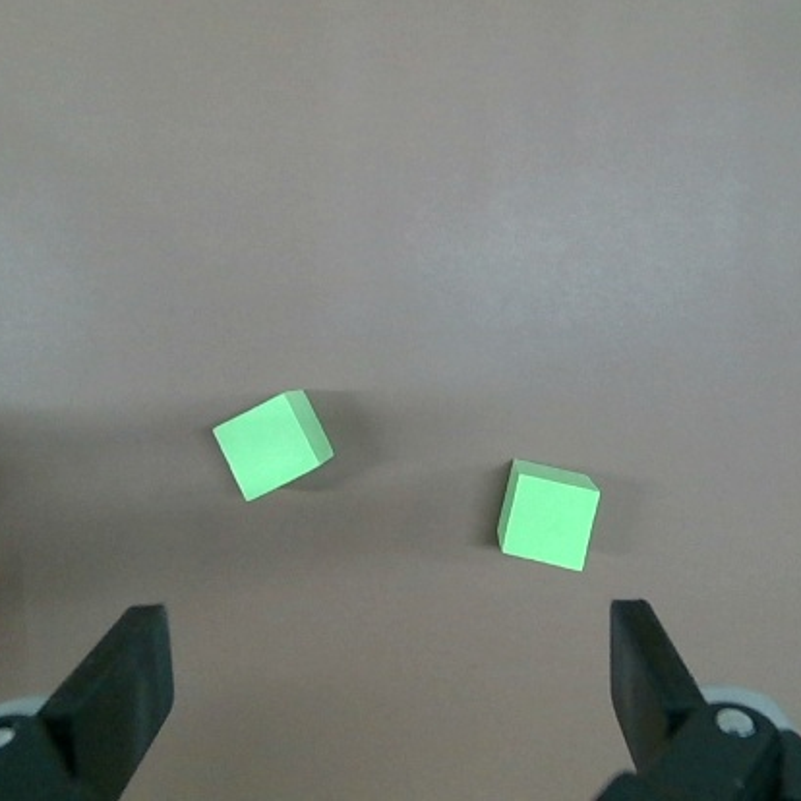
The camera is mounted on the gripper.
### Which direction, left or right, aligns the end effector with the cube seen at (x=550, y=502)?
right

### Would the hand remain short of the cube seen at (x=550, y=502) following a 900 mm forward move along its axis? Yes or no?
no

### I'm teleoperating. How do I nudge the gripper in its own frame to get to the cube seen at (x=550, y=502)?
93 mm to the right, 101 mm down, 368 mm forward

